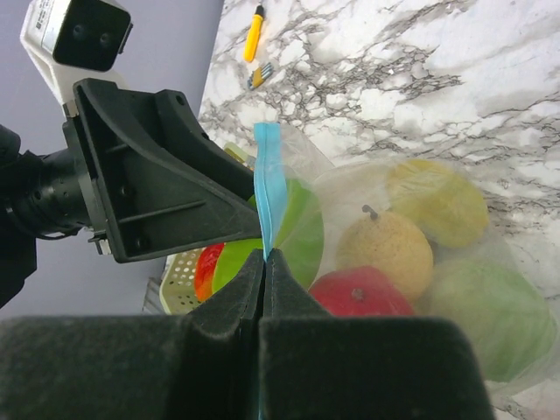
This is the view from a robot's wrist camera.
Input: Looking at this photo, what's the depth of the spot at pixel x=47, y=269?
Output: The camera is separated from the spot at pixel x=47, y=269 by 661 millimeters.
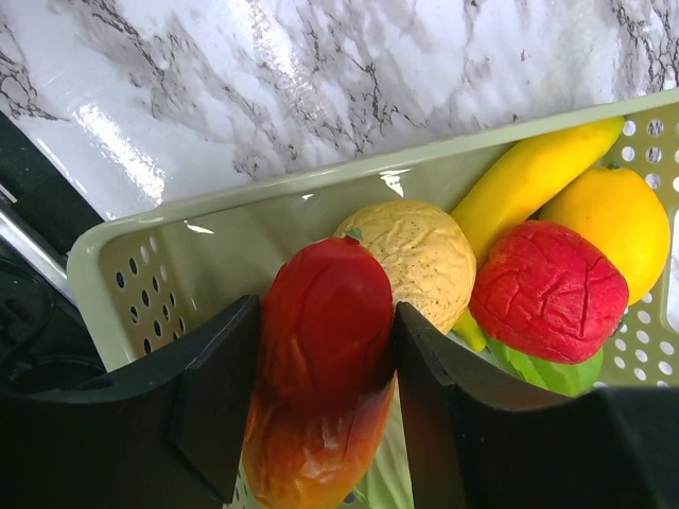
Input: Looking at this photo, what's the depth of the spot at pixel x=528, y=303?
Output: The camera is separated from the spot at pixel x=528, y=303 by 187 millimeters.
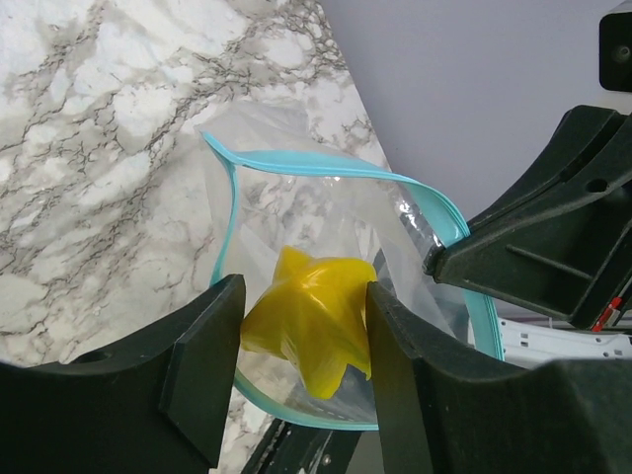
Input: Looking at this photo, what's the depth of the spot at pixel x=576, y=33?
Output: The camera is separated from the spot at pixel x=576, y=33 by 508 millimeters.
